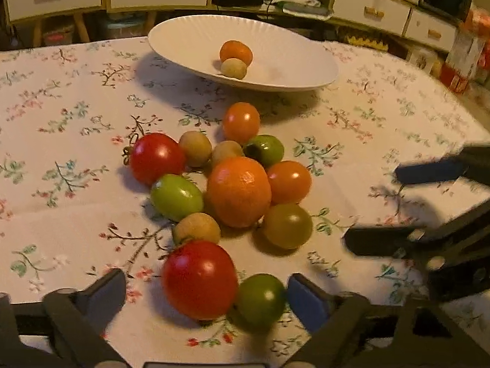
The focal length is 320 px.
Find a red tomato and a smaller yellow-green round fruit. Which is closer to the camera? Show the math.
Red tomato: pixel (199, 276), depth: about 14.2 cm
Smaller yellow-green round fruit: pixel (197, 225), depth: about 17.4 cm
Compare the depths: 14.2 < 17.4
Closer to the camera: red tomato
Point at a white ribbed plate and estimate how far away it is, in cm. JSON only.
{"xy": [288, 62], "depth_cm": 34.7}
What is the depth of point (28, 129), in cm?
24.6
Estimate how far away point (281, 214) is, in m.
0.183
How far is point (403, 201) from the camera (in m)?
0.226
